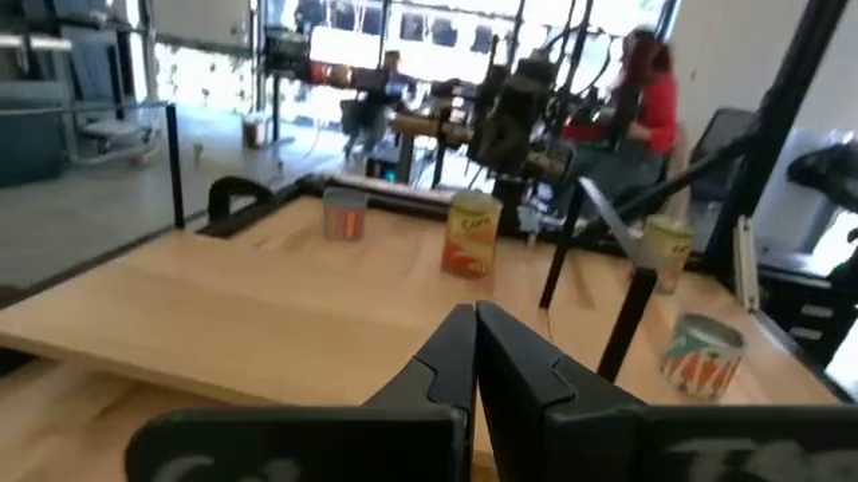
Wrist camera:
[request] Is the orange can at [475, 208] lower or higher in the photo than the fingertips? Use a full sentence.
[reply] In the photo, the orange can at [475, 208] appears higher than the fingertips.
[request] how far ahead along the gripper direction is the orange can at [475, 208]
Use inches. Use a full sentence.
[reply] Depth-wise, along the approach, the orange can at [475, 208] lies in front of the fingers by 16.5 in.
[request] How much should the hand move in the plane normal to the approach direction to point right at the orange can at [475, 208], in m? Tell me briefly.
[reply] You'd move 0.040 m to the right and 0.083 m down.
